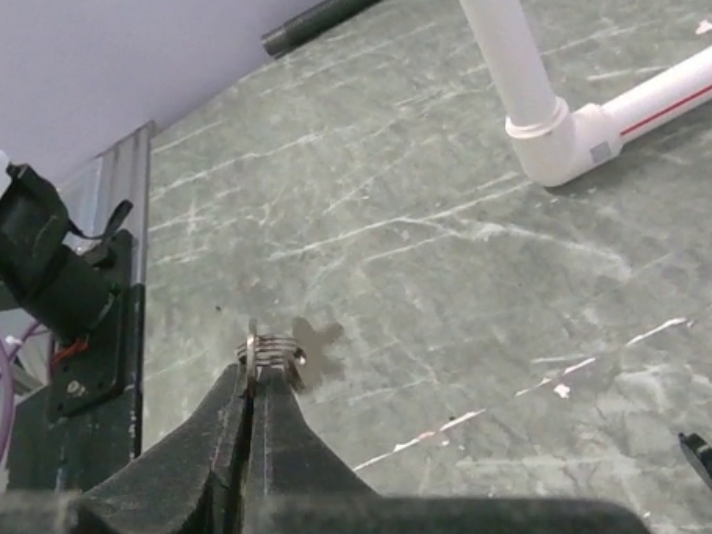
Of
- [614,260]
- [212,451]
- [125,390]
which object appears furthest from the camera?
[125,390]

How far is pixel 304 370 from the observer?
416mm

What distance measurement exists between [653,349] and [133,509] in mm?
300

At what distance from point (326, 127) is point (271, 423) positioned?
500mm

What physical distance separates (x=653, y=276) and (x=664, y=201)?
49 mm

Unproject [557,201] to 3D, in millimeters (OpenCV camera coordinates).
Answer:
(115, -37, 408)

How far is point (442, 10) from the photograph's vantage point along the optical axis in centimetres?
61.3

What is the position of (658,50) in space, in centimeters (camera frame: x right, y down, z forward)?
(18.7, -13.4, 45.0)

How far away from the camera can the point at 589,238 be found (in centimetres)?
38.1

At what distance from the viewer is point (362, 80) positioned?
604mm

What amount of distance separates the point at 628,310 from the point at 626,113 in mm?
116

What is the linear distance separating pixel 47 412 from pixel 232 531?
53.5 centimetres

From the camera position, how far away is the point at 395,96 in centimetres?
56.2

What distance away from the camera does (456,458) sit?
33.2 cm

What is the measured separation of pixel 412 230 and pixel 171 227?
0.257 metres

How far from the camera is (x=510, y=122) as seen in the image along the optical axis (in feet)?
1.278

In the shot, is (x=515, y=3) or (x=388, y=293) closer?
(x=515, y=3)

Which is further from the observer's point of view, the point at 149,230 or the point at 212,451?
the point at 149,230

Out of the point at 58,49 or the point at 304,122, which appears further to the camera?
the point at 58,49

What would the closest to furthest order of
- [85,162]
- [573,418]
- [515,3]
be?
[573,418] → [515,3] → [85,162]

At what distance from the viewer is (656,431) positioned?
29.9 cm

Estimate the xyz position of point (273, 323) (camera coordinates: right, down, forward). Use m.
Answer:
(-0.057, 0.038, 0.456)

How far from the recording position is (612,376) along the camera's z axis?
32.3cm
